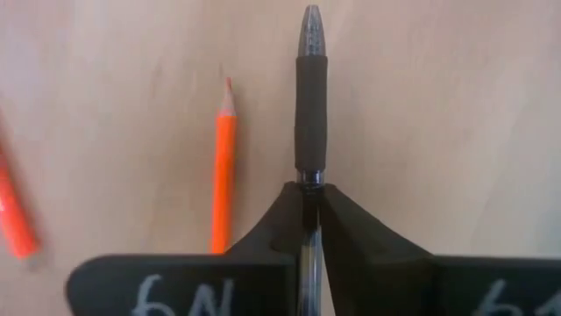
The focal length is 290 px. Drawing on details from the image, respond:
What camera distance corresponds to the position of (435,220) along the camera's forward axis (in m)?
0.130

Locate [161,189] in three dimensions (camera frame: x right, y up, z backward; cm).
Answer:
(-5.0, -1.4, -12.1)

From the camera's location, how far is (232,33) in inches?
4.49

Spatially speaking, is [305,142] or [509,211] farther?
[509,211]

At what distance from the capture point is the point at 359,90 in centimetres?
12.0

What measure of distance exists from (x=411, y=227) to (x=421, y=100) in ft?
0.188

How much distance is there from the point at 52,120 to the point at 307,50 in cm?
10.6

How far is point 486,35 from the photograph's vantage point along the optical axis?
0.119m

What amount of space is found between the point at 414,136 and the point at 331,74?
1.79 inches

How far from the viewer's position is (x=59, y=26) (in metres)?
0.110

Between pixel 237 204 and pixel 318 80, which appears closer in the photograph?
pixel 318 80

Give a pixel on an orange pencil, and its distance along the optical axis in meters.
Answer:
(223, 167), 0.117 meters

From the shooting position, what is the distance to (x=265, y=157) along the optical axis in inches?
4.80

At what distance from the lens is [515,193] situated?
0.428 feet

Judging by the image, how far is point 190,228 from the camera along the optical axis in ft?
0.408

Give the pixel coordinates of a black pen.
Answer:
(311, 105)

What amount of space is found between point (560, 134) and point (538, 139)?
1.0 cm

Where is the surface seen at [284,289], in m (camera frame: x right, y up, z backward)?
(0.001, -0.017, -0.036)
